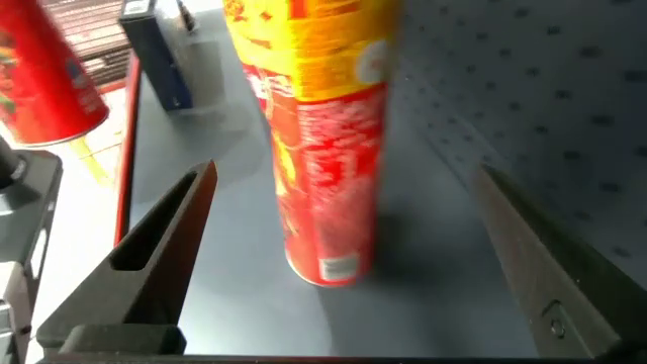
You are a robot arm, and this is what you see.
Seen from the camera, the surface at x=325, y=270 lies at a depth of 22.0 centimetres.
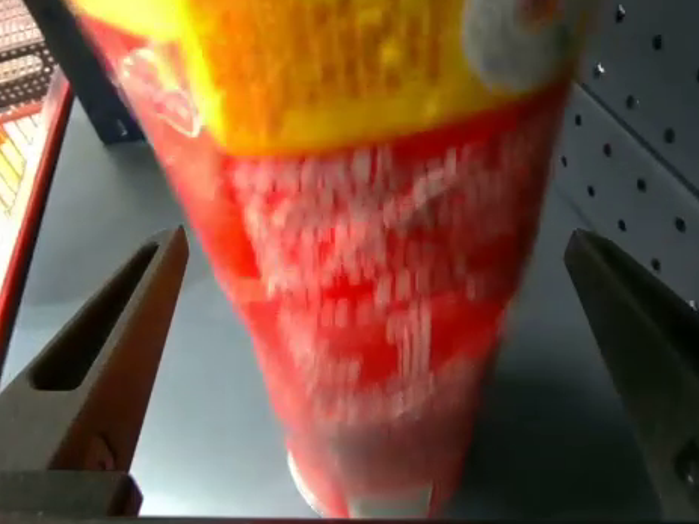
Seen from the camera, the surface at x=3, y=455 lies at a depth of 6.5 centimetres.
